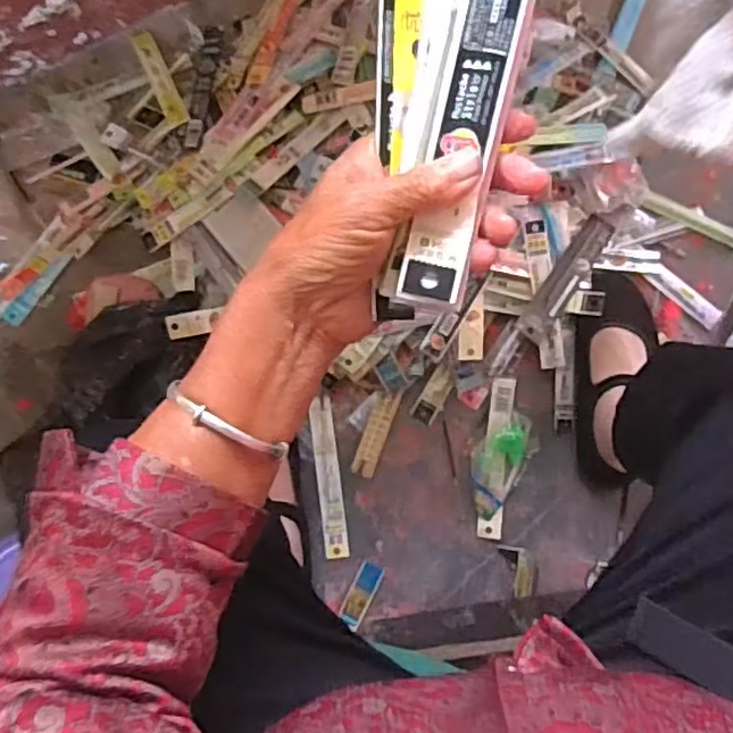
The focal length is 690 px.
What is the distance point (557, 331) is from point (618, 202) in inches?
6.63

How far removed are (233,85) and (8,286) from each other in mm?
363

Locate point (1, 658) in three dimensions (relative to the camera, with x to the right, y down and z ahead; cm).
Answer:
(-14.2, 11.4, 27.4)

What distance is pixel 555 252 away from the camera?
76.1 centimetres

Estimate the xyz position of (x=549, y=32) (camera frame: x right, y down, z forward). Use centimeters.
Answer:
(21.6, -39.4, 80.9)

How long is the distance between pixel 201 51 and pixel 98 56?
129 mm

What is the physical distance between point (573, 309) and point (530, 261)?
7.1 centimetres

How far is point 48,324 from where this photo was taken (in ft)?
2.724

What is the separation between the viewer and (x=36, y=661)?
272 millimetres

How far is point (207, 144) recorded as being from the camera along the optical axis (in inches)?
31.20

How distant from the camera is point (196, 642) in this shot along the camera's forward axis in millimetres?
303

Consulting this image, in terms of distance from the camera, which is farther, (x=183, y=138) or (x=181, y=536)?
(x=183, y=138)

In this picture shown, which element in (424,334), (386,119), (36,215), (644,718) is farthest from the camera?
(36,215)

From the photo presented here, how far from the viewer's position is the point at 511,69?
28.8 cm

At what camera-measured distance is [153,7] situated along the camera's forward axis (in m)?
0.840

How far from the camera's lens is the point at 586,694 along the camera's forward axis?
283 millimetres

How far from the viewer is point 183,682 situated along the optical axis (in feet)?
1.026

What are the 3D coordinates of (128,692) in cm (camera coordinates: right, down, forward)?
(-9.4, 12.9, 27.8)

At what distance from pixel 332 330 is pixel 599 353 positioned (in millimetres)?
495

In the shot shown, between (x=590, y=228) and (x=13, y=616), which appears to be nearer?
(x=13, y=616)

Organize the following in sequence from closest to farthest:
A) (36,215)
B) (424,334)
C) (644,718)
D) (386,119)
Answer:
1. (644,718)
2. (386,119)
3. (424,334)
4. (36,215)

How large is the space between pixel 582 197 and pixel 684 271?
0.145m

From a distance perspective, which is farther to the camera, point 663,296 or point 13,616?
point 663,296
